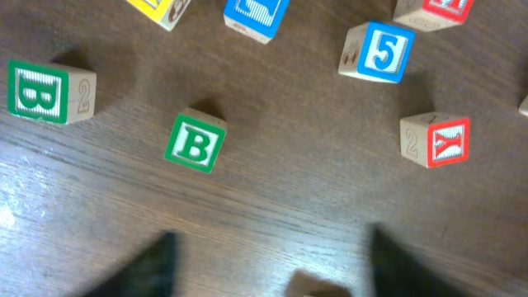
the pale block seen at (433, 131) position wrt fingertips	Right by 11.2 centimetres, up by 0.5 centimetres, forward by 9.2 centimetres.
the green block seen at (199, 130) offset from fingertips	Left by 3.8 centimetres, up by 1.2 centimetres, forward by 7.7 centimetres.
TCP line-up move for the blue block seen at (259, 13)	Left by 0.2 centimetres, up by 7.4 centimetres.
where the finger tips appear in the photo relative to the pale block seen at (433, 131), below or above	Below.
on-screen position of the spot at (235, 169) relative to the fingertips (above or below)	Above.
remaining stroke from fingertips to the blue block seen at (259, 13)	9.1 centimetres.
